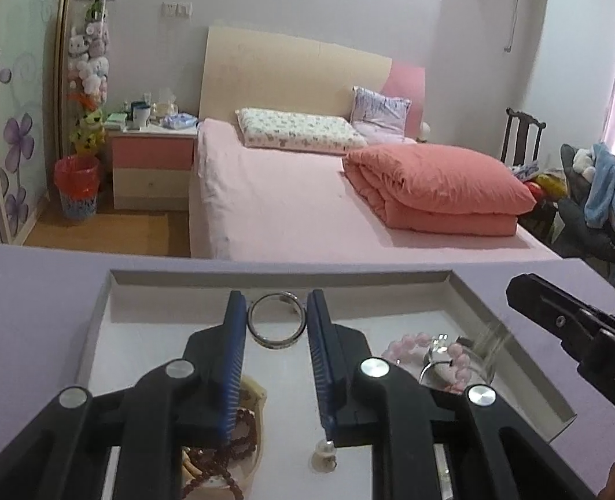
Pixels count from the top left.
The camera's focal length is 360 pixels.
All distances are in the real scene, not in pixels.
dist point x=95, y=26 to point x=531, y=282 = 2.01 m.
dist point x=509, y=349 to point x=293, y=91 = 1.99 m.
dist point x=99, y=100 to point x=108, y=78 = 0.20 m.
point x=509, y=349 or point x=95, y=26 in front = Point x=509, y=349.
